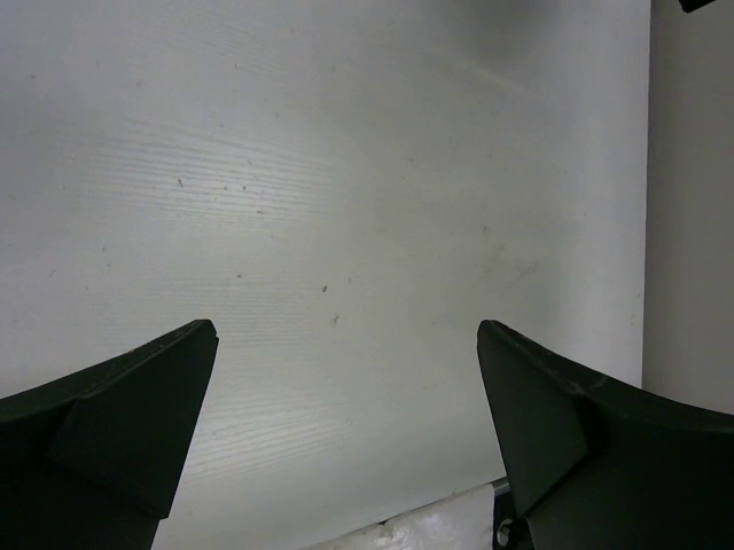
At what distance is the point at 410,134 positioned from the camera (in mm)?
405

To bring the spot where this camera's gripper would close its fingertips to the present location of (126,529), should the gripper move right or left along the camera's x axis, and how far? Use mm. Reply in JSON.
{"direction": "left", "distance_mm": 45}

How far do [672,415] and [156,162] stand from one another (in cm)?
29.8

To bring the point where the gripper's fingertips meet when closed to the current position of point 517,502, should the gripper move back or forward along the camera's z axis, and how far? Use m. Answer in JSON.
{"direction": "back", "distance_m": 0.035}

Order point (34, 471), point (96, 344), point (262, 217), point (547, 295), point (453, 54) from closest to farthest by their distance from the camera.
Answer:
1. point (34, 471)
2. point (96, 344)
3. point (262, 217)
4. point (453, 54)
5. point (547, 295)

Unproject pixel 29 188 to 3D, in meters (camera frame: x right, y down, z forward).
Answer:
(-0.190, -0.052, 0.247)

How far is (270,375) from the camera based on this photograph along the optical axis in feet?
1.09

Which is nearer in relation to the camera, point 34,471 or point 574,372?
point 34,471

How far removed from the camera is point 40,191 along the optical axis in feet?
0.82

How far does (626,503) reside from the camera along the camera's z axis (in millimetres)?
69

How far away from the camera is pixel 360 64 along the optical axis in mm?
373

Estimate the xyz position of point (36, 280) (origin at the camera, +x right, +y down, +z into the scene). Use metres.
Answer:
(-0.188, -0.001, 0.250)

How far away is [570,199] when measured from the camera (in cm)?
55.9

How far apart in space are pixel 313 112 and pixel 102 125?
14.7 centimetres

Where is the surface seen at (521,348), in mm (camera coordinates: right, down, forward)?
(39, 17, 114)

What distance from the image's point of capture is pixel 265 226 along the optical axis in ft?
1.07

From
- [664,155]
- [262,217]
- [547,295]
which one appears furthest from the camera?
[664,155]

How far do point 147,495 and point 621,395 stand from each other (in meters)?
0.10

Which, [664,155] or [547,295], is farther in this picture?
[664,155]

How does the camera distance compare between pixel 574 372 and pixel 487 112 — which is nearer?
pixel 574 372

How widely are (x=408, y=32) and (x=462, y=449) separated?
40.5cm

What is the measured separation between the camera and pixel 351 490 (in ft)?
1.24

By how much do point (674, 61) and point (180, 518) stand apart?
2.940ft

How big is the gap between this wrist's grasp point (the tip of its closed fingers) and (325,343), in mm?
214

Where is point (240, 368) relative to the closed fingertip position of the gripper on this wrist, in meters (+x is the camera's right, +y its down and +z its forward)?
(-0.087, 0.046, 0.170)

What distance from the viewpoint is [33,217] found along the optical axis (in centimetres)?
24.9
